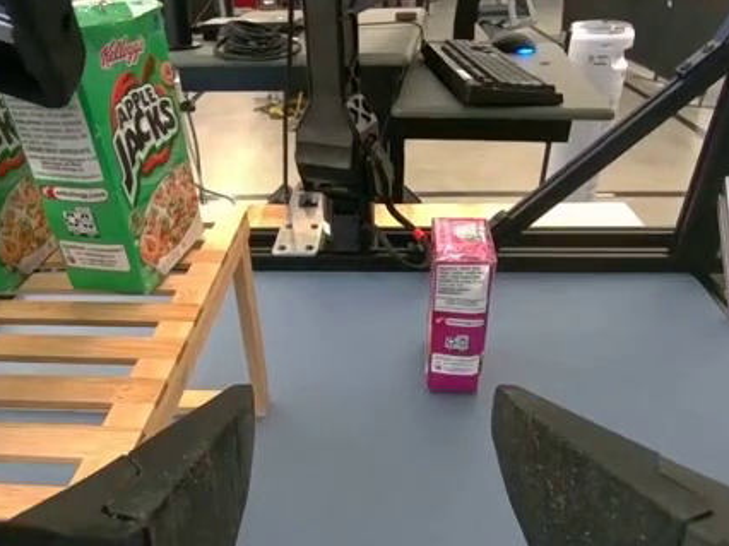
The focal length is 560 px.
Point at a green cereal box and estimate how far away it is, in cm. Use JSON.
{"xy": [105, 144], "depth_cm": 22.5}
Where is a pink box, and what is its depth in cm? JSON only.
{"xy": [462, 262], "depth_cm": 37.8}
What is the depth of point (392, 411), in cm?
42.9
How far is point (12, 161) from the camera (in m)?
0.274
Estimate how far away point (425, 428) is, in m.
0.414
